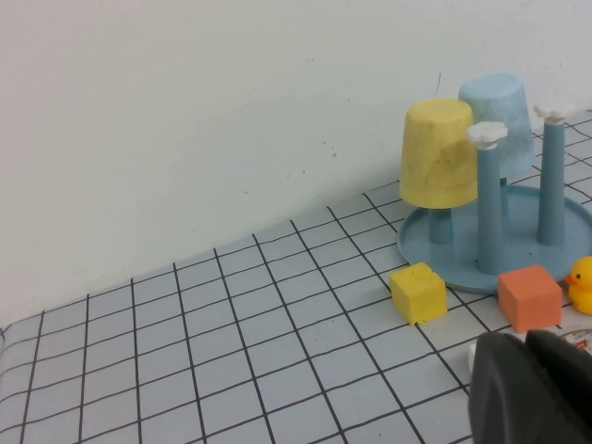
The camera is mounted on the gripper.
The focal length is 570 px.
**Question:** whether pixel (x=462, y=138) is farther from the viewer than pixel (x=243, y=176)
**Answer:** Nope

**Question:** What is the distance between the camera and pixel (x=503, y=356)? [inches] Number only.
**Answer:** 3.9

**Question:** Let me know the depth of pixel (x=253, y=267). [inches] Number only.
**Answer:** 23.9

**Question:** Compute the depth of pixel (x=188, y=408) in camera coordinates. [inches] Number only.
**Answer:** 17.7

**Question:** How far is pixel (x=253, y=267) away from pixel (x=544, y=301)? [inches] Number only.
**Answer:** 11.3

